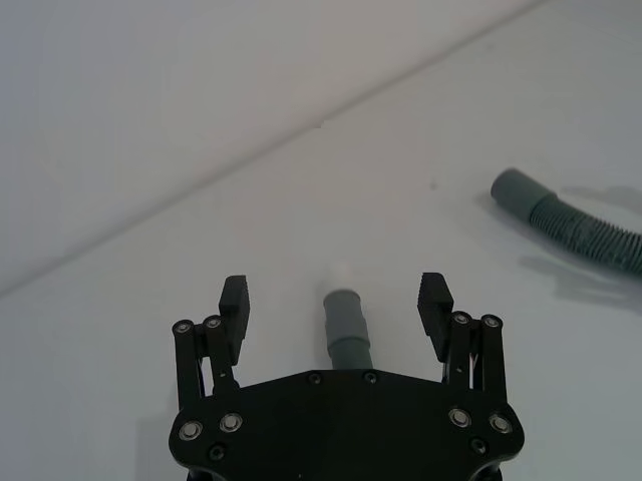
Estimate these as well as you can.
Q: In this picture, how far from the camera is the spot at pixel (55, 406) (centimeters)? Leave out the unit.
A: 25.3
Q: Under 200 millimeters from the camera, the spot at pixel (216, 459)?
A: yes
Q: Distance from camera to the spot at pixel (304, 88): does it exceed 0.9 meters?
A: no
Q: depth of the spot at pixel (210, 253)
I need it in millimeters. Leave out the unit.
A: 329
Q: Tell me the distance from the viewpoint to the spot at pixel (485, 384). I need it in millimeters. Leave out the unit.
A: 123
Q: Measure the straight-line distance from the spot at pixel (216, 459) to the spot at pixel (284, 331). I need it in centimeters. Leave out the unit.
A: 18.1
